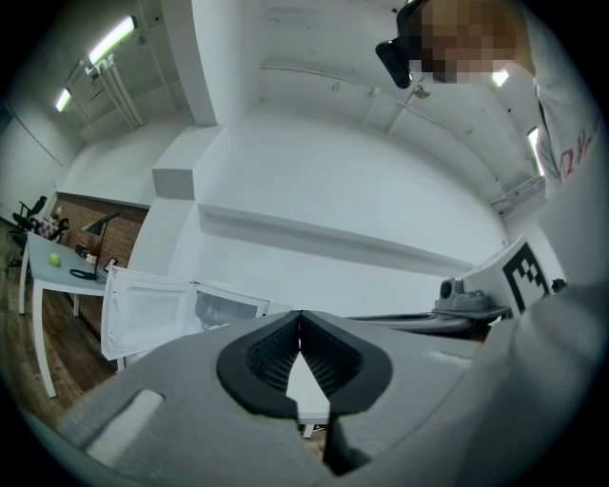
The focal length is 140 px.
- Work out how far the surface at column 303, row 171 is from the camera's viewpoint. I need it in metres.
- 1.007 m
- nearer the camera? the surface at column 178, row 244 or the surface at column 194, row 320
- the surface at column 194, row 320
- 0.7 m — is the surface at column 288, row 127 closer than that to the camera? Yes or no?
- no
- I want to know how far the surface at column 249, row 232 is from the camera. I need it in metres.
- 0.966 m
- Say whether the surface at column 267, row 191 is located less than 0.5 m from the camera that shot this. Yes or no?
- no
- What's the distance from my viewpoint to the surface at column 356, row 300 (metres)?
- 0.911 m
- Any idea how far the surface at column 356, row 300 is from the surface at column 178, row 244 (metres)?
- 1.188 m
